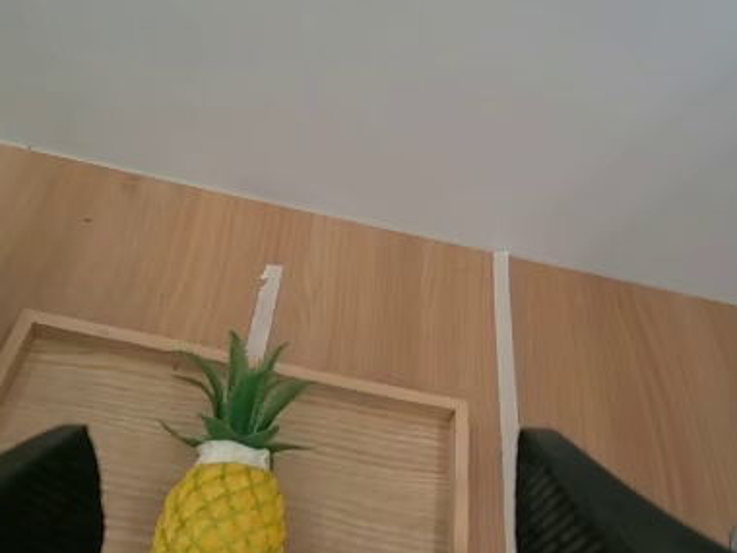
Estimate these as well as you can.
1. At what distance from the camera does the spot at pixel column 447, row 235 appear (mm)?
Roughly 562 millimetres.
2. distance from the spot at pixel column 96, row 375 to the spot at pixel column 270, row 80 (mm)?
About 206 millimetres, straight-line.
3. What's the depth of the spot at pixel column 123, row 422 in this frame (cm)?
Maybe 41.2 centimetres.
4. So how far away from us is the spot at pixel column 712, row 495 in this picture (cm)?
That's 47.1 centimetres.
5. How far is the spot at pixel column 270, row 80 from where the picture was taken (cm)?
Maybe 47.3 centimetres.
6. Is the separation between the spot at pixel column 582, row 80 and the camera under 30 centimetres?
No
